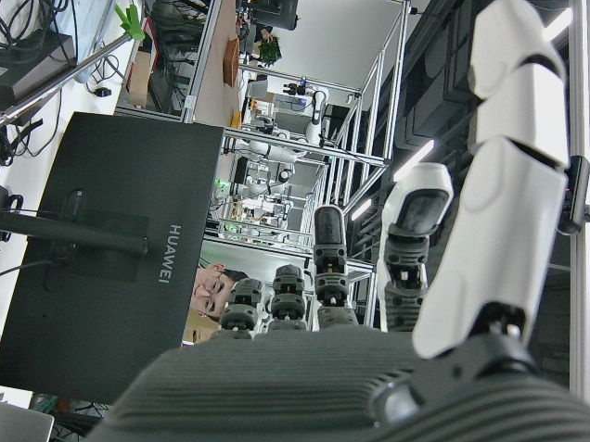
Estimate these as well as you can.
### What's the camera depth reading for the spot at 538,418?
6.7 centimeters

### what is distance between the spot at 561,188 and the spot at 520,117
1.7 centimeters

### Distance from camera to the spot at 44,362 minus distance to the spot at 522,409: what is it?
66.0 centimeters

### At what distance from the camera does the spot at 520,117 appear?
9.2 centimeters

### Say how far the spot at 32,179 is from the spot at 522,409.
107.4 centimeters

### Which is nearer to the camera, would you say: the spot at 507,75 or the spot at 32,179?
the spot at 507,75

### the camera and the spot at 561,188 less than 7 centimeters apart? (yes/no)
no

